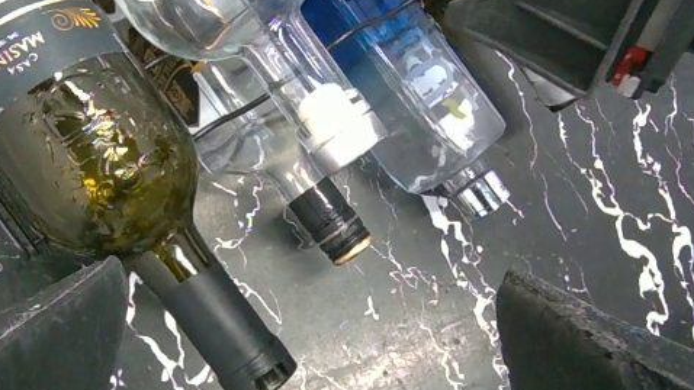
The wine bottle at pixel x=248, y=147 closer than 9 cm to the fingertips?
Answer: nope
How far apart are the fingertips and the cap at pixel x=321, y=209? Measure in cm. Leave out the unit.
Answer: 21.3
